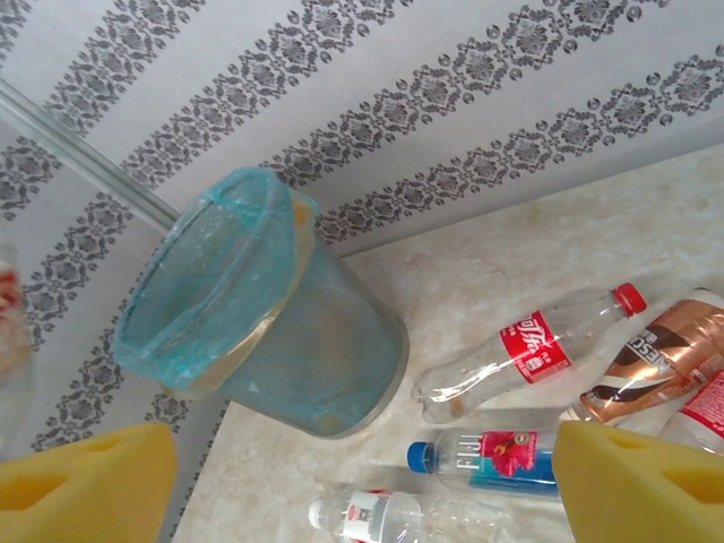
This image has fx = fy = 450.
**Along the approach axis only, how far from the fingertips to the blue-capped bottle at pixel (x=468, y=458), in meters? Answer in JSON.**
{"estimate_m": 0.220}

